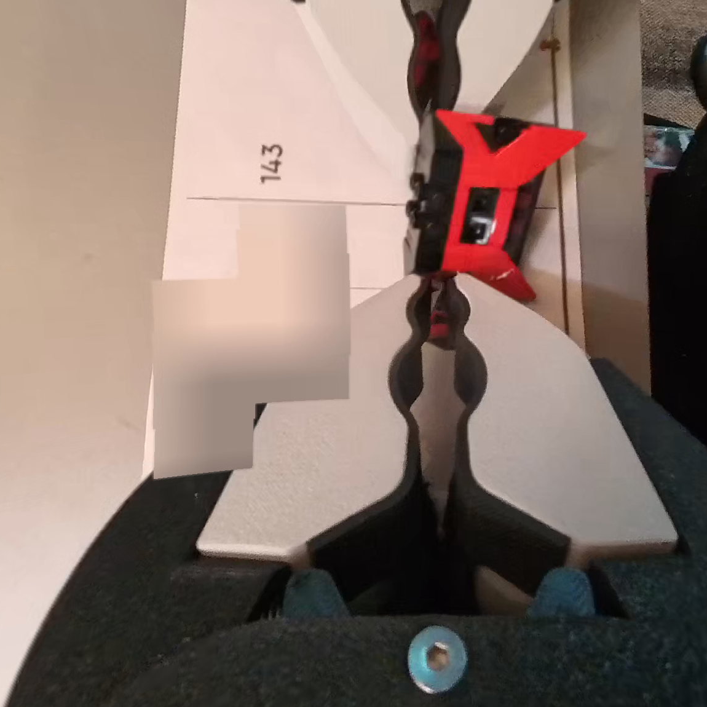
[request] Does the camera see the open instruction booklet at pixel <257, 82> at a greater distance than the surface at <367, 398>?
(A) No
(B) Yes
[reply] B
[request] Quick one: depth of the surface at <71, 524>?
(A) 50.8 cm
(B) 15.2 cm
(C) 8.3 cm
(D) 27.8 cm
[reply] B
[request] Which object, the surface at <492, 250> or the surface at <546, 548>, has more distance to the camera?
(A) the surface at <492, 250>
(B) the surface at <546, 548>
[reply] A
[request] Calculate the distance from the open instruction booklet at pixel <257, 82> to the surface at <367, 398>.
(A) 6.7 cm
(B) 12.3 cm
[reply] B
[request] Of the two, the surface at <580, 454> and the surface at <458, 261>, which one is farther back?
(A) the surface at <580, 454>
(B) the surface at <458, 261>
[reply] B
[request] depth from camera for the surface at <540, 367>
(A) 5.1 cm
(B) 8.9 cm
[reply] B
